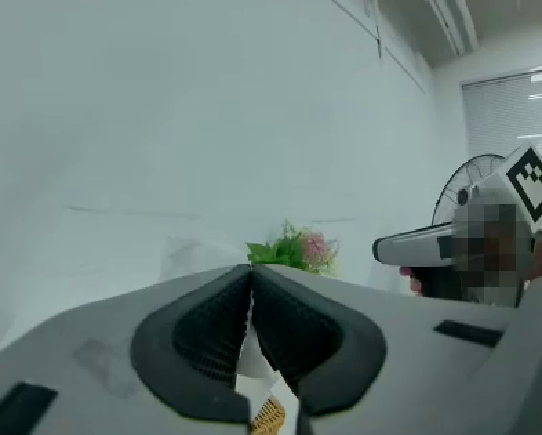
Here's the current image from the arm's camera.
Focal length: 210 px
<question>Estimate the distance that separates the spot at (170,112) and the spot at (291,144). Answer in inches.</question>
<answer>~15.4 inches</answer>
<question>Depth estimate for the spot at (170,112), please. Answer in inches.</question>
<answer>That's 16.6 inches.</answer>
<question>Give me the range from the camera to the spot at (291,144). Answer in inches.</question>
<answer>That's 25.6 inches.</answer>
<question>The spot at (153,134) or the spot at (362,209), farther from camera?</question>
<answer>The more distant is the spot at (362,209).</answer>
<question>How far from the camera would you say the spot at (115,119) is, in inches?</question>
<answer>13.9 inches or so.</answer>
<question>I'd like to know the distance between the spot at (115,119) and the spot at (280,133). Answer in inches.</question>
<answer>It's about 18.6 inches.</answer>
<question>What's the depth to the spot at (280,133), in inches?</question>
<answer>Somewhere near 24.4 inches.</answer>
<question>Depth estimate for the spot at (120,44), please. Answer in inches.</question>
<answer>It's 12.1 inches away.</answer>
